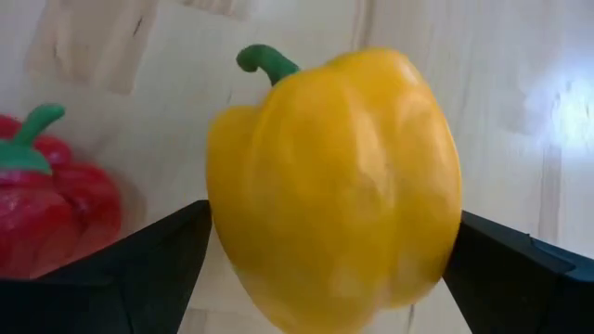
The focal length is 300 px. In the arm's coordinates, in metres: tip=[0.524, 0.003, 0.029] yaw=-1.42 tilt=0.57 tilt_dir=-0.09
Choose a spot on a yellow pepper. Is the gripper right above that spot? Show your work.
Yellow pepper: at (335, 186)
Going straight down, the gripper lands at: (324, 219)
Gap right in the image ≈ -0.007 m, after correcting for the viewing angle (in raw pixels, the point is right of the landing spot)
Gap up in the image ≈ 0.006 m
Image right, in the arm's axes = (cos(yaw), sin(yaw)) = (cos(-1.42), sin(-1.42)) = (0.150, -0.989)
Image up, in the arm's axes = (-sin(yaw), cos(yaw)) = (0.989, 0.150)
Move = gap right * image right + gap up * image up = -0.007 * (0.150, -0.989) + 0.006 * (0.989, 0.150) = (0.005, 0.008) m
New position = tip + move = (0.524, 0.003) + (0.005, 0.008) = (0.529, 0.011) m
Length of the move = sqrt(0.005^2 + 0.008^2) = 0.009 m
Lined up (within 0.02 m)? 0.009 < 0.02, so yes
